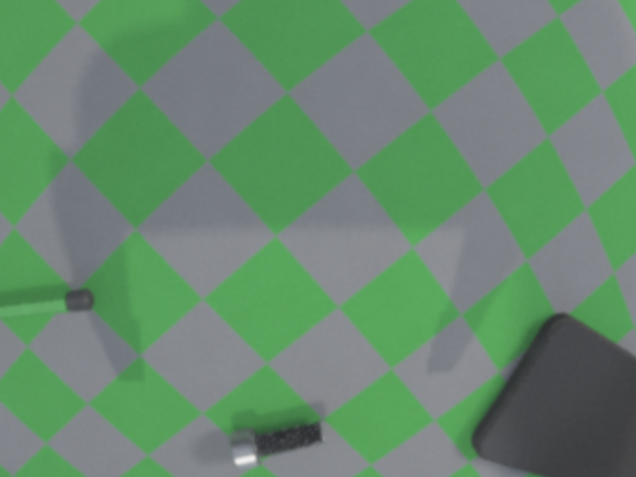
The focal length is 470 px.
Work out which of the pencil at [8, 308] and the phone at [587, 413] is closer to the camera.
the pencil
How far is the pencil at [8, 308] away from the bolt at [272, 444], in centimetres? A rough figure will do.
around 11 centimeters
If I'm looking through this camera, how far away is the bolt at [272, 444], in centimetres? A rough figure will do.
around 16 centimeters
